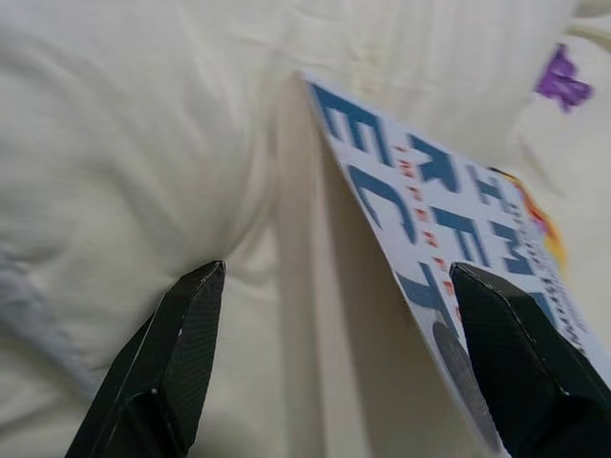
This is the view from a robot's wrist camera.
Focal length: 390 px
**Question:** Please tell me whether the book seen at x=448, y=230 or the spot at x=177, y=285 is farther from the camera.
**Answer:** the book seen at x=448, y=230

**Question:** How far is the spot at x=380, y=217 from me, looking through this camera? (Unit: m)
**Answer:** 0.125 m

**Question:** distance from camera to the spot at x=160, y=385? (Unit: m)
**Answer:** 0.066 m

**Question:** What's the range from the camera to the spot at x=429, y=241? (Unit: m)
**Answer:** 0.142 m

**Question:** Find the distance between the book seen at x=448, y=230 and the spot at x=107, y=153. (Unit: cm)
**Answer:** 12.8 cm

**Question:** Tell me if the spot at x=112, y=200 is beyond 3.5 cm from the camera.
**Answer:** yes

